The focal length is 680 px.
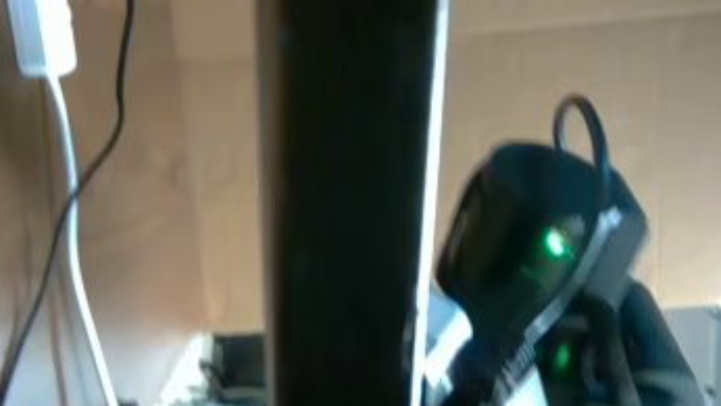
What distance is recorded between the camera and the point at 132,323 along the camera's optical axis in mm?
710

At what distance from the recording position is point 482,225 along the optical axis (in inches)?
10.83

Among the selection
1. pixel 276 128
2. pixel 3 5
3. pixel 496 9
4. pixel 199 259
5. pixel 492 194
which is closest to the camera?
pixel 276 128

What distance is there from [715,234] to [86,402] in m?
0.815

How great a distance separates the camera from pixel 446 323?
0.670 ft

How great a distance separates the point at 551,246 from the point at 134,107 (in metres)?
0.608

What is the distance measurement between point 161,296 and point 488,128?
0.480 metres

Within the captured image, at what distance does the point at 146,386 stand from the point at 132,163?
246 millimetres

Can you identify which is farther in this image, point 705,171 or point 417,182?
point 705,171

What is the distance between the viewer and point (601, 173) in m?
0.291

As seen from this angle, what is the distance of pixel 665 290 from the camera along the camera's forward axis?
96.6 centimetres

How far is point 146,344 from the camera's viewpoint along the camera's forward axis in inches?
29.53

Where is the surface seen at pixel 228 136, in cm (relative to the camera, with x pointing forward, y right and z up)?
(97.0, -19.1, 9.6)

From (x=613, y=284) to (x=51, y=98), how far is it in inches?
18.71

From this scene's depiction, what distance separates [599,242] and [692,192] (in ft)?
2.463

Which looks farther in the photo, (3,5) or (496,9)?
(496,9)

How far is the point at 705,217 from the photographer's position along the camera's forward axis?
0.934 m

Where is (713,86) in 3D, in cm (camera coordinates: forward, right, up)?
(89.5, 46.2, 15.3)

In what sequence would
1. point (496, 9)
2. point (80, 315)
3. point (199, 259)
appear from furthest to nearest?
point (199, 259) → point (496, 9) → point (80, 315)

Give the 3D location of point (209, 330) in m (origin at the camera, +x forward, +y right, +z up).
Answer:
(1.020, -0.229, -0.191)

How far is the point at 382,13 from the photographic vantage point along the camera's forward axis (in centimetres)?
4.3

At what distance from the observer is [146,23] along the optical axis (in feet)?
2.691

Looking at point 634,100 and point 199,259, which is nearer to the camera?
point 634,100
